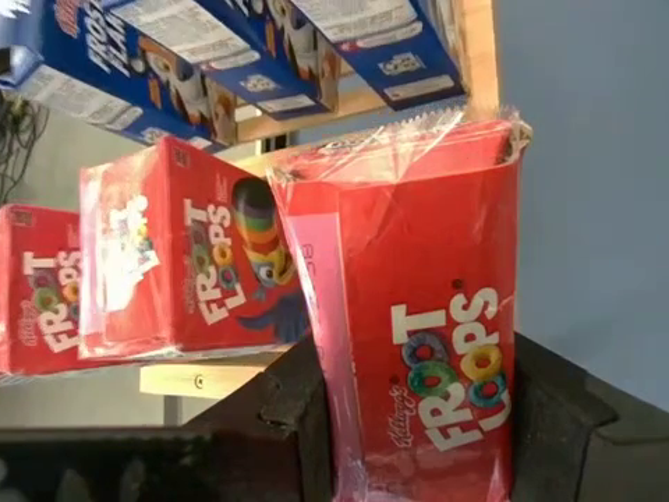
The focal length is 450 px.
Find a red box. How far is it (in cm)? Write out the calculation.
Position in the image: (14, 255)
Opposite edges: (2, 207), (29, 377)
Apparent size = sqrt((29 - 2)**2 + (377 - 207)**2) = 172 px
Actual size ~ 7.2 cm
Distance = focal length * actual size / apparent size = 450 * 7.2 / 172 = 18.8 cm
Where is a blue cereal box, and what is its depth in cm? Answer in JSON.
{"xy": [74, 57], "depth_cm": 20.5}
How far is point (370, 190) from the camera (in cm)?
6.0
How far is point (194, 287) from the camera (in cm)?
15.3
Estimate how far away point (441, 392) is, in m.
0.070
